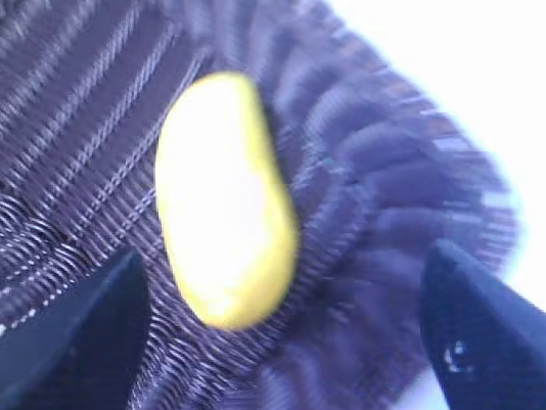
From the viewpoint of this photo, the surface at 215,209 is ten inches away.
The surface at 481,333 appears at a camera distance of four inches.
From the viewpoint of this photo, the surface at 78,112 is thirteen inches away.
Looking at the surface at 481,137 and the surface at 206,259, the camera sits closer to the surface at 206,259.
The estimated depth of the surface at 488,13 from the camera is thirteen inches.
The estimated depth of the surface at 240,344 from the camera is twelve inches.
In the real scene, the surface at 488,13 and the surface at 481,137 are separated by three inches, point to point.
